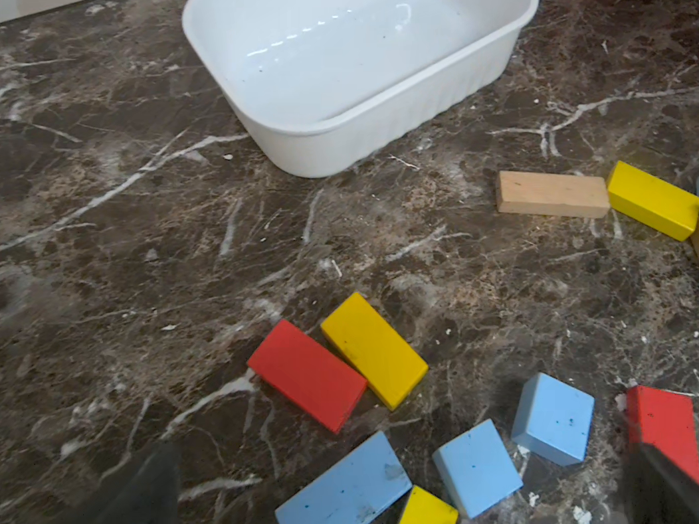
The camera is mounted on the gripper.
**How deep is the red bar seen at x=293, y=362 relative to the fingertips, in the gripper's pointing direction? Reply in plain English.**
In the gripper's forward direction, the gap from the tips to the red bar seen at x=293, y=362 measures 12.0 centimeters.

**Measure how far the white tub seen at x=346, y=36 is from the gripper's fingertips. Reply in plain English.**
The separation between the fingertips and the white tub measures 35.8 centimeters.

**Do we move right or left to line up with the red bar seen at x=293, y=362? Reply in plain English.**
Horizontally, the red bar seen at x=293, y=362 is offset from the gripper to the left.

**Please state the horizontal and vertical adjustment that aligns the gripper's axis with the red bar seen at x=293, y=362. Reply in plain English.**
In the gripper's frame, pointing the fingers straight at the red bar seen at x=293, y=362 calls for a shift of 5.9 centimeters to the left and 8.9 centimeters down.

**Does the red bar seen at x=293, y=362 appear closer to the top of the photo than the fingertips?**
Yes.

